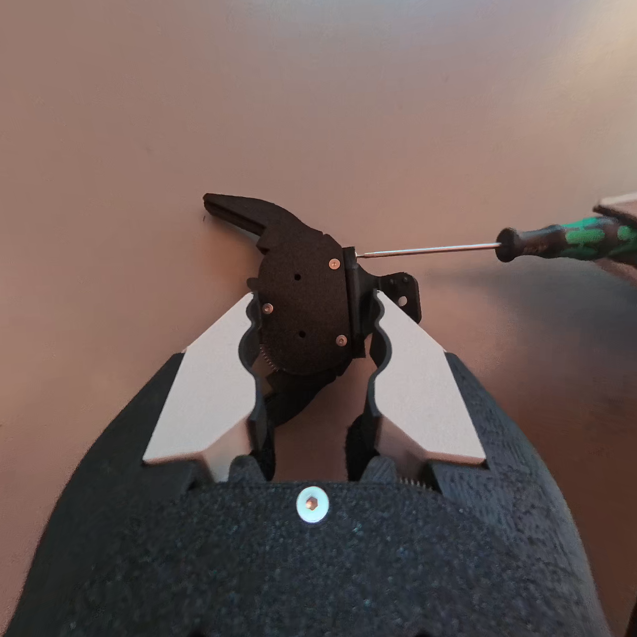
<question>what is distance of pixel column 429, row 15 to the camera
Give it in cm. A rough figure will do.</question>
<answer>It's roughly 19cm from the lens.</answer>
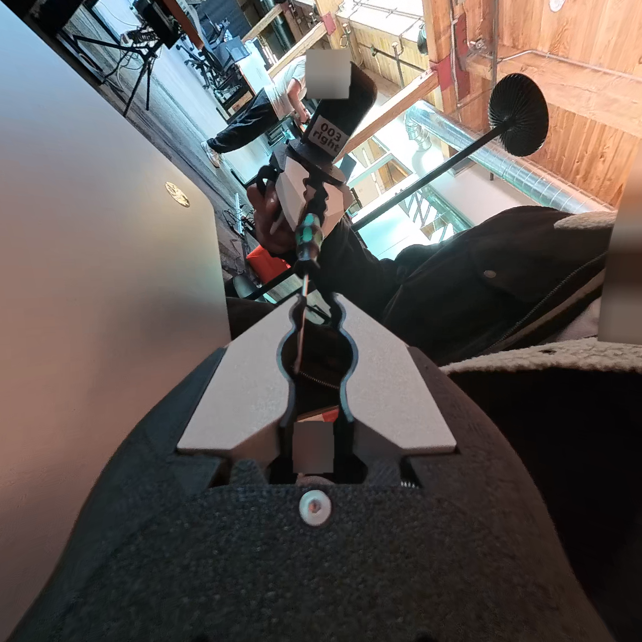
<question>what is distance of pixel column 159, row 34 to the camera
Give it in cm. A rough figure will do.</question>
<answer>It's roughly 109cm from the lens.</answer>
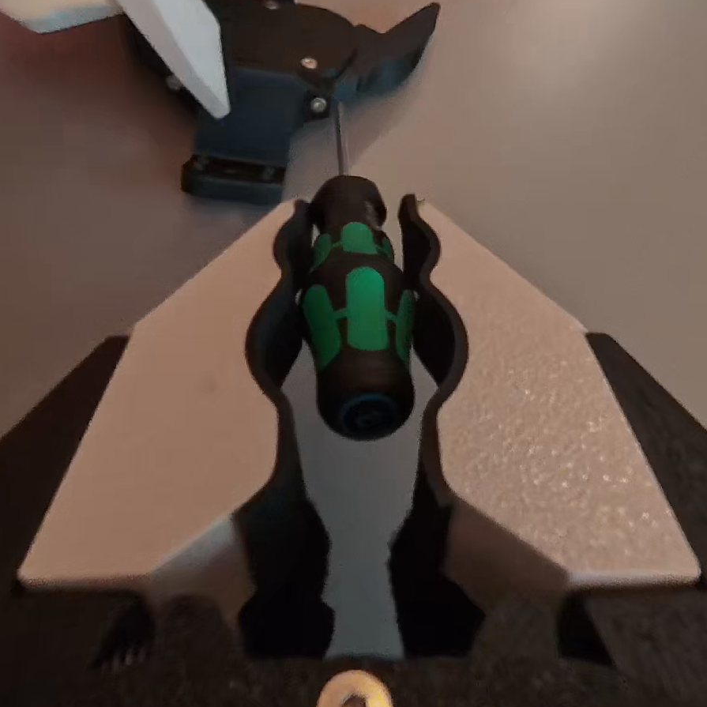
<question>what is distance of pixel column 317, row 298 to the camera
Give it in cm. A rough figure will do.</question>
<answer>It's roughly 11cm from the lens.</answer>
